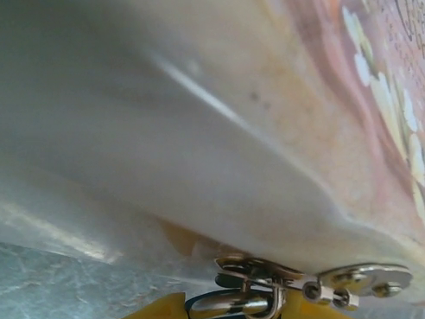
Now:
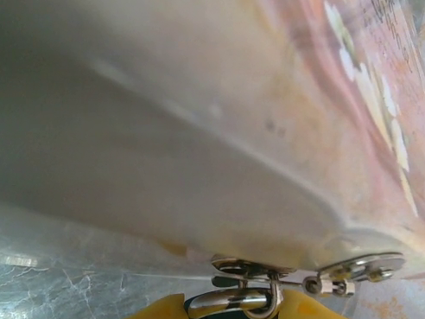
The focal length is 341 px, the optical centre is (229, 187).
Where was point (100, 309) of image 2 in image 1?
out of view
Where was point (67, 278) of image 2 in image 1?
hidden
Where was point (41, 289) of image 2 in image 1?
out of view
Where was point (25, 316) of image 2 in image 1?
out of view
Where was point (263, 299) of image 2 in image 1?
moved
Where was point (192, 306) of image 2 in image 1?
on the gripper
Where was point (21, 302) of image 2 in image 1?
out of view
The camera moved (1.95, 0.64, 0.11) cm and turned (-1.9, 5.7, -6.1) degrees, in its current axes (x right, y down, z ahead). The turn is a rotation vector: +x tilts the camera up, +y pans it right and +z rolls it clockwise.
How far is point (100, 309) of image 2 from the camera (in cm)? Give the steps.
Match in image 1: out of view, so can't triangulate
Estimated depth ~ 18.8 cm
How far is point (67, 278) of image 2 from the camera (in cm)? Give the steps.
Match in image 1: hidden, so can't triangulate
Estimated depth ~ 17.1 cm
